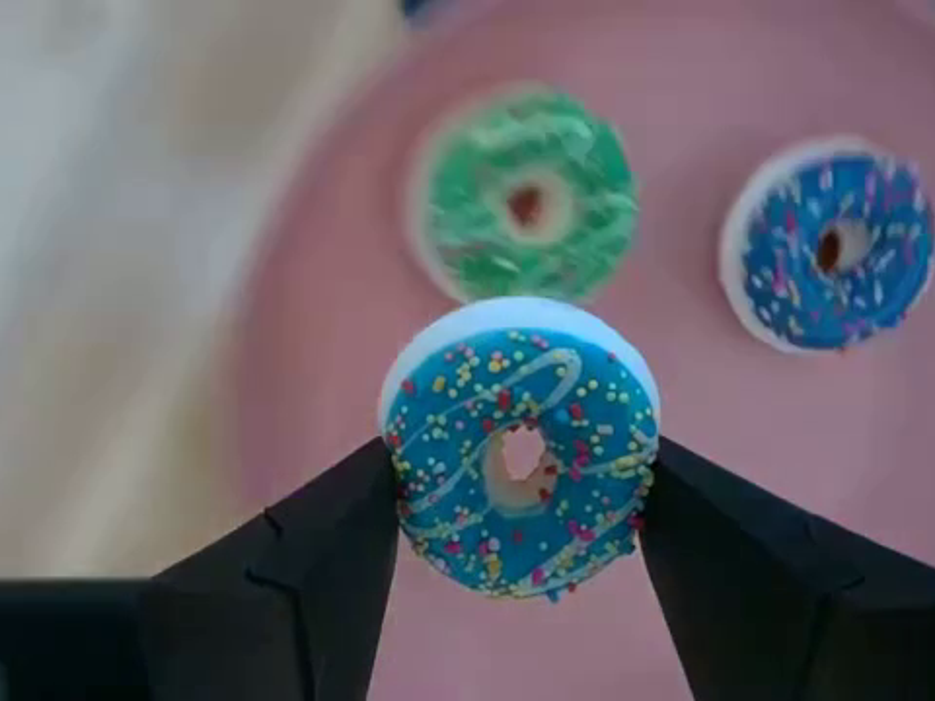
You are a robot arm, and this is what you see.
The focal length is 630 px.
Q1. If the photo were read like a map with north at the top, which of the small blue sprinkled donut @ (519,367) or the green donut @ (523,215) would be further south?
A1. The small blue sprinkled donut.

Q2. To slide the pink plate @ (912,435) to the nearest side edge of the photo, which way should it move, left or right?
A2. Right.

